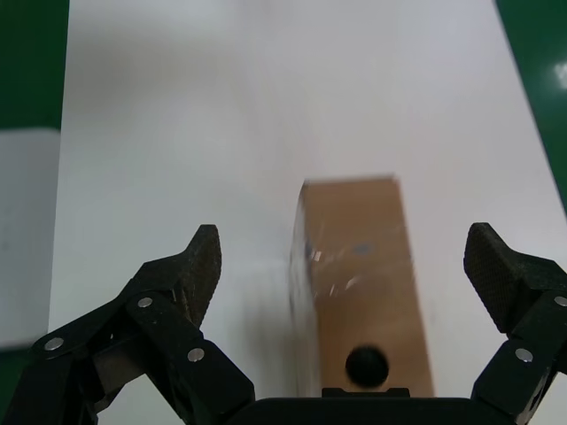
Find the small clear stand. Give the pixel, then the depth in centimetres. no small clear stand in view
Does the spot at (446, 201) appear deeper in the image than the spot at (384, 27)? nope
depth of the spot at (473, 159)
I need it in centimetres. 44.3 cm
